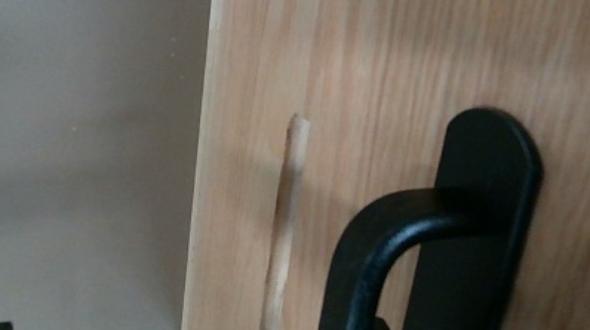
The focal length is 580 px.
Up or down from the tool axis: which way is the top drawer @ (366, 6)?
up

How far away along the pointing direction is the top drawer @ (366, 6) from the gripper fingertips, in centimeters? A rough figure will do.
4 cm

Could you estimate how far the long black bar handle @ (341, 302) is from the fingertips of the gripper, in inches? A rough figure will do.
2 in

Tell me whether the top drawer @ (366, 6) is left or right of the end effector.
right

